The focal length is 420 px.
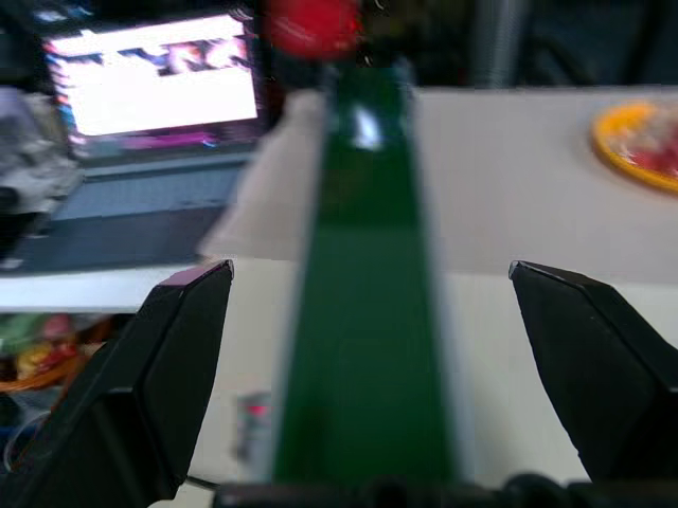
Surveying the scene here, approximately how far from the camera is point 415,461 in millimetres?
144

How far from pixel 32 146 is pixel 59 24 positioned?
0.613 feet

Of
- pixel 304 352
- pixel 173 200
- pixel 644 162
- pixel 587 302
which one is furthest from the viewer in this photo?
pixel 173 200

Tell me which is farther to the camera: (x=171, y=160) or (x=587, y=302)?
(x=171, y=160)

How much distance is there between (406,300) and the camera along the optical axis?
0.647 ft

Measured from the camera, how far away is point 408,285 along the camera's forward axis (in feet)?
0.669

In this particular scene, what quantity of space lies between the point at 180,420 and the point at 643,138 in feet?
1.593

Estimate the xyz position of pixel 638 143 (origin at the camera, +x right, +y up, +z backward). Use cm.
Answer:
(28.9, 10.9, -40.4)

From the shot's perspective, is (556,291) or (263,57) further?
(263,57)

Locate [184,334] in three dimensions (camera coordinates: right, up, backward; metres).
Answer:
(-0.028, -0.014, -0.074)

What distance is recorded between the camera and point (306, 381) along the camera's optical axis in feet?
0.555

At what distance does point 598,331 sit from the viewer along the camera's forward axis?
73 millimetres

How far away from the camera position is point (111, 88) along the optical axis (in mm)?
606

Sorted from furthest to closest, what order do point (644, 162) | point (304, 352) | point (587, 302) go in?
point (644, 162) → point (304, 352) → point (587, 302)

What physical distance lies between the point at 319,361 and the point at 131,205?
48.0 centimetres

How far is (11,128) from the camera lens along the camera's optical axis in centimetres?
63.3

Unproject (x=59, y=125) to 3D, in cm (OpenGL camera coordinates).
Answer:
(-45.1, 20.9, -66.2)

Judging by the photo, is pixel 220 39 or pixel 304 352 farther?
pixel 220 39

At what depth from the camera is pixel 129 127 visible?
61.4 cm

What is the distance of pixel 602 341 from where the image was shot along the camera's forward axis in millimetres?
72

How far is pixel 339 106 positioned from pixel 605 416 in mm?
363

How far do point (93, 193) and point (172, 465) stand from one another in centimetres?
63.4

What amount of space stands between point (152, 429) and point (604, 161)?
471mm
